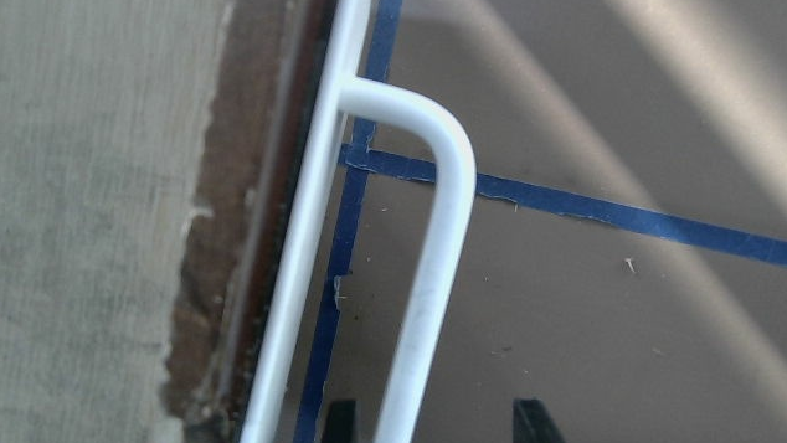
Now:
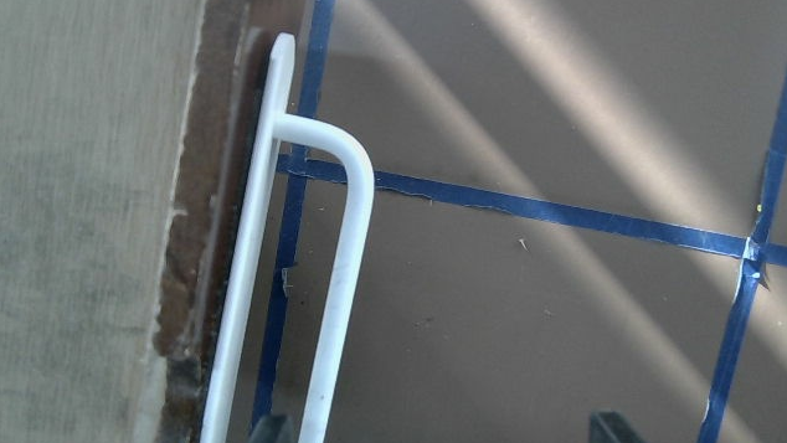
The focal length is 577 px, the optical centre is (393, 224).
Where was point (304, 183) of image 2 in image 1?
[365, 177]
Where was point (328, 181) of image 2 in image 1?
[394, 177]
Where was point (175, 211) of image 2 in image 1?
[196, 210]
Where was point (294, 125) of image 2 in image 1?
[368, 94]
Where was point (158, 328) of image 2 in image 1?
[167, 377]
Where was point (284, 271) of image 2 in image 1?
[337, 279]
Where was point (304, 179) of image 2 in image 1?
[365, 173]
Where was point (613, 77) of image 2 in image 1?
[755, 59]
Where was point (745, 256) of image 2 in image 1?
out of view
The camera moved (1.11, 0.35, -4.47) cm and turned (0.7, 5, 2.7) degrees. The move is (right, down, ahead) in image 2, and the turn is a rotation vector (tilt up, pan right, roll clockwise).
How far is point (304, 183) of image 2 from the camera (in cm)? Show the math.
In image 1: (365, 177)
Lens distortion: small
Without the rotation = (365, 177) rotated by (-0.7, -5, -2.7) degrees = (312, 186)
Shift in x = 312 - 304 = 8 px, too small to triangulate
Depth by eye ~ 30.3 cm
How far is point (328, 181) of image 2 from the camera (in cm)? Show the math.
In image 1: (394, 177)
Lens distortion: small
Without the rotation = (394, 177) rotated by (-0.7, -5, -2.7) degrees = (342, 185)
Shift in x = 342 - 328 = 14 px
Pixels from centre = 342 - 393 = -51 px
Depth = (focal length * move right - pixels from centre * move ahead) / shift = (577 * 1.11 - (-51) * (-4.47)) / 14 = (640.47 - 227.97) / 14 = 412.5 / 14 = 29.5 cm
